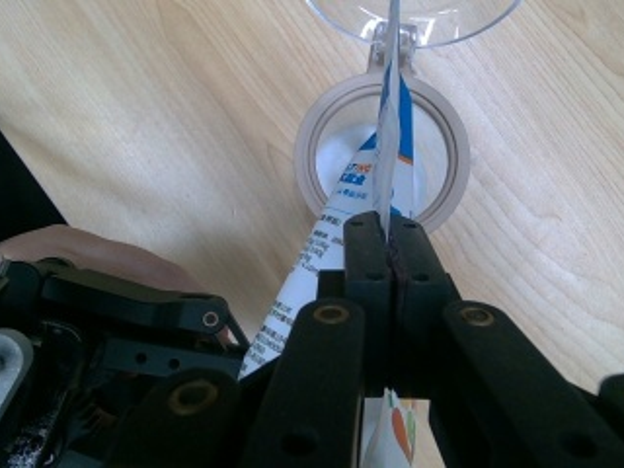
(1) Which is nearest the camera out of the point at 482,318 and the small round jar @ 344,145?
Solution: The point at 482,318.
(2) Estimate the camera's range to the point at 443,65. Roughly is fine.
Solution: Roughly 28 cm.
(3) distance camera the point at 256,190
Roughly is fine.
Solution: Roughly 28 cm.
